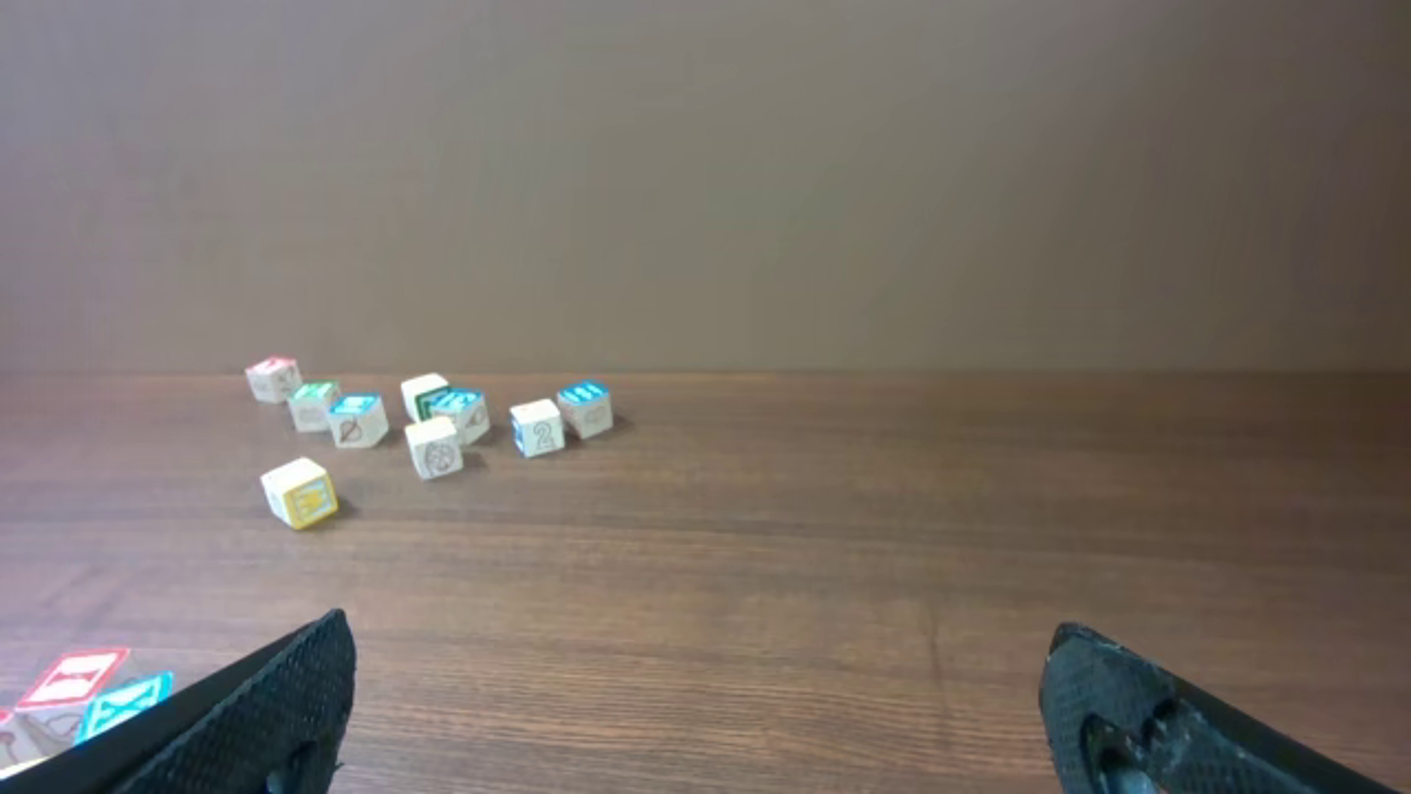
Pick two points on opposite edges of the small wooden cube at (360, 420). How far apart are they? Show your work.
Actual size ≈ 4.1 cm
Opposite edges: (329, 420), (386, 420)
Apparent size = 386 − 329 = 57 px
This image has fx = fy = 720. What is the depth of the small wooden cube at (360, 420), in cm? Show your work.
Distance from the camera = focal length × actual size / apparent size = 720 × 4.1 / 57 = 51.8 cm
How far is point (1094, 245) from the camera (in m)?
0.559
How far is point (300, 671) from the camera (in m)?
0.082
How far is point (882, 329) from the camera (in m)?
0.610
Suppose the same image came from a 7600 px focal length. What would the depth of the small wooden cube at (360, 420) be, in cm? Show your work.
Distance from the camera = focal length × actual size / apparent size = 7600 × 4.1 / 57 = 546.7 cm
